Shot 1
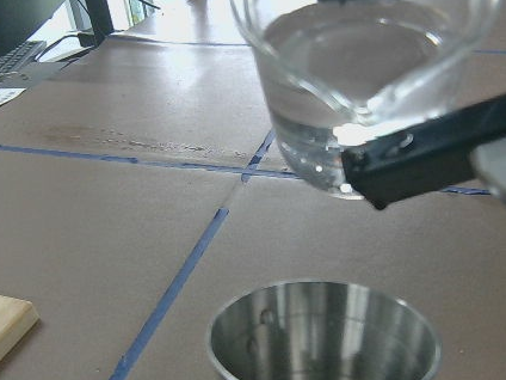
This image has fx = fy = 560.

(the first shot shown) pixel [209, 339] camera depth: 166 mm
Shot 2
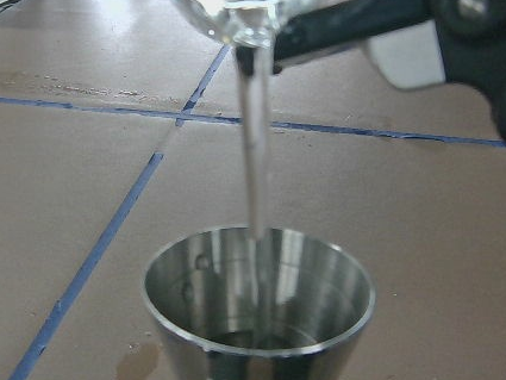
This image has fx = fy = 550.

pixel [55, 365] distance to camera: 333 mm
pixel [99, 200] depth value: 461 mm
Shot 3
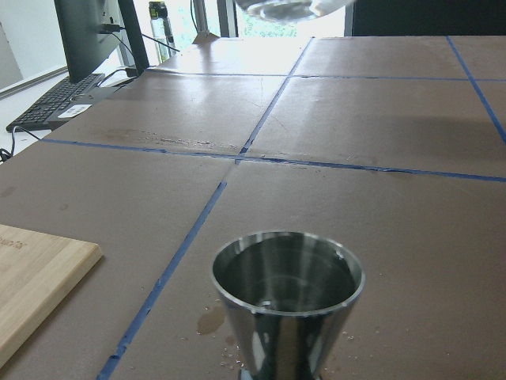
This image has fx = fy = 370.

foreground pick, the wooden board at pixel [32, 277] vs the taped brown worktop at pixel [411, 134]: the wooden board
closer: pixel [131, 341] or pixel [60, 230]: pixel [131, 341]
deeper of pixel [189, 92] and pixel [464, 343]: pixel [189, 92]
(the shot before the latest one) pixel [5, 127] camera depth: 561 mm
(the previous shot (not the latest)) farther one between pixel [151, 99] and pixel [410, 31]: pixel [151, 99]
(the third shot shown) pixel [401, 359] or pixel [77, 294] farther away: pixel [77, 294]
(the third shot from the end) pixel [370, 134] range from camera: 124 mm
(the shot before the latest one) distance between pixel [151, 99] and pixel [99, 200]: 181 mm
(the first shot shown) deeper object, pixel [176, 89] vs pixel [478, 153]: pixel [176, 89]
